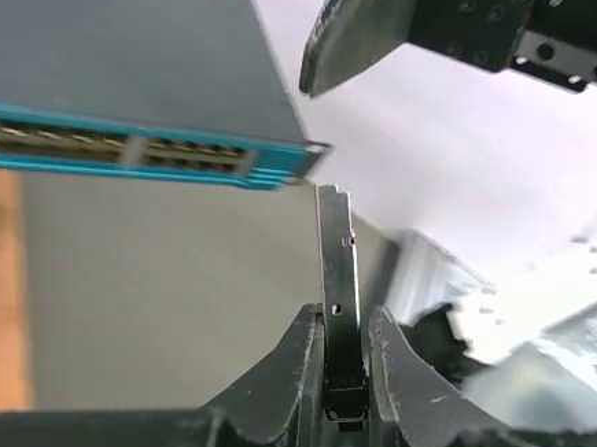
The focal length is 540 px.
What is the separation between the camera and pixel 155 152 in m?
0.29

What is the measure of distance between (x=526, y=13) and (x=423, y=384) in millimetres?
139

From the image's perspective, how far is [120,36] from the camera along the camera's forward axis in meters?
0.30

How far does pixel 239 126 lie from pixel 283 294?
386 mm

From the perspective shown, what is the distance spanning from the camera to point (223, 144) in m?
0.30

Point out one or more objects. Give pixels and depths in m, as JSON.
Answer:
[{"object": "plug", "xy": [338, 279], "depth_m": 0.125}]

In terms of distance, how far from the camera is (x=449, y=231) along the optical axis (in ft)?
2.81

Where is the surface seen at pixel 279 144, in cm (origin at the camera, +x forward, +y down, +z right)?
(31.7, -4.6, -1.1)

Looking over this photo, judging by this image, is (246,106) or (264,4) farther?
(264,4)

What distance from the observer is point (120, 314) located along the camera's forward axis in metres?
0.54

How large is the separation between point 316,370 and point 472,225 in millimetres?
785

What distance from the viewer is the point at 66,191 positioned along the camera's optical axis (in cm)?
60.4

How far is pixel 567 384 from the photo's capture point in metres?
0.82

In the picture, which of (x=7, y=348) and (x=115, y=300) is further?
(x=115, y=300)

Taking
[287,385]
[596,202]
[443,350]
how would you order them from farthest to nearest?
[596,202] > [443,350] > [287,385]

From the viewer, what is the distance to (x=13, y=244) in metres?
0.52

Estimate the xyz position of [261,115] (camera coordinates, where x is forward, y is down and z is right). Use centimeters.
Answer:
(32.0, -6.3, -2.1)

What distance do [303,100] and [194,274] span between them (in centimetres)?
33.7
